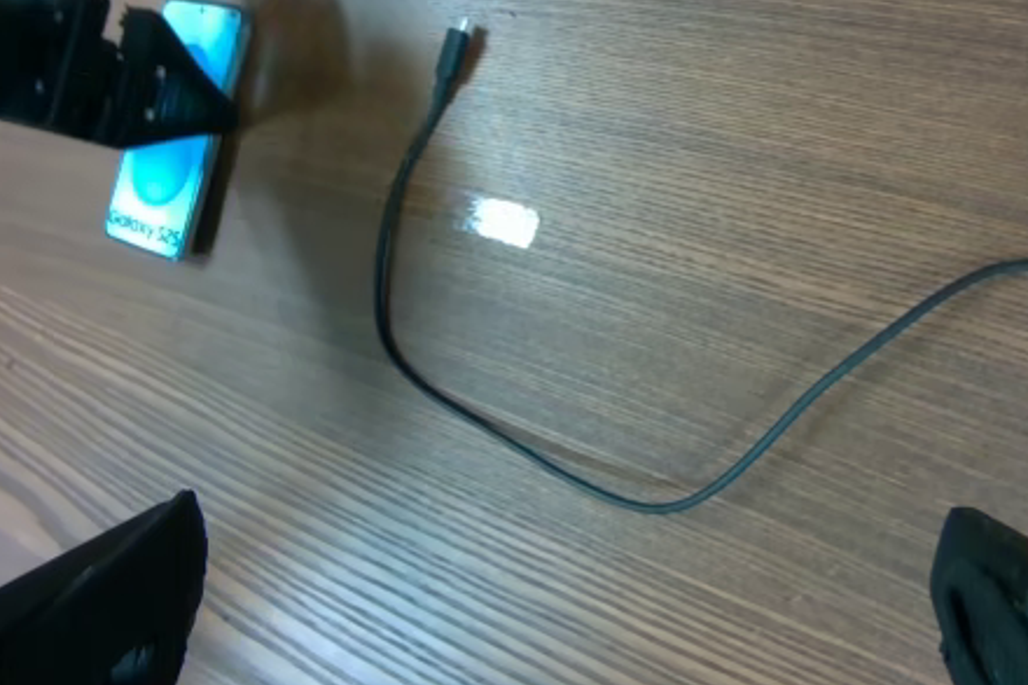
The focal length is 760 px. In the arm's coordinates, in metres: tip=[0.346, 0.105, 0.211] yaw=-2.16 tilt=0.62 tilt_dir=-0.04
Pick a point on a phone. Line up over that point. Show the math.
Phone: at (164, 174)
Spot straight below the gripper: (769, 401)
Gap right in the picture: about -0.321 m
Gap up in the picture: about 0.114 m
Picture right, in the arm's axes = (cos(yaw), sin(yaw)) = (cos(-2.16), sin(-2.16)) = (-0.556, -0.831)
Picture up, in the arm's axes = (-sin(yaw), cos(yaw)) = (0.831, -0.556)
Move = gap right * picture right + gap up * picture up = -0.321 * (-0.556, -0.831) + 0.114 * (0.831, -0.556) = (0.273, 0.203) m
Target = tip + move = (0.346, 0.105) + (0.273, 0.203) = (0.619, 0.308) m
Length of the move = sqrt(0.273^2 + 0.203^2) = 0.340 m
Lined up to begin with (within 0.02 m)? 0.340 >= 0.02, so no
